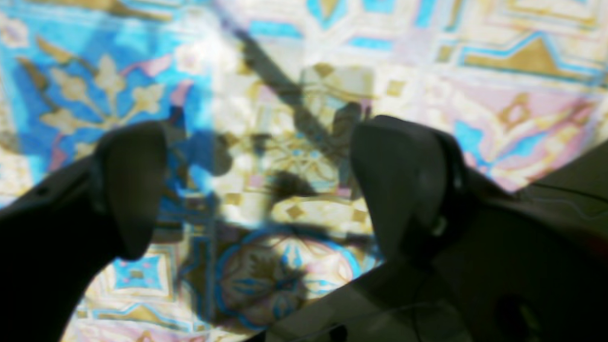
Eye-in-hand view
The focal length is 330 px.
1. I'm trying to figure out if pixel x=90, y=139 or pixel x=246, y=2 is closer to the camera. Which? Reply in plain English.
Pixel x=246, y=2 is closer.
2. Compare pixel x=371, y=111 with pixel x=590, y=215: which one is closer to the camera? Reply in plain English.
Pixel x=371, y=111 is closer.
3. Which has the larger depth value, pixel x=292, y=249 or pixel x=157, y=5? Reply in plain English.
That would be pixel x=292, y=249.
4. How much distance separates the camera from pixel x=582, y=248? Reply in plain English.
0.053 m from the camera.
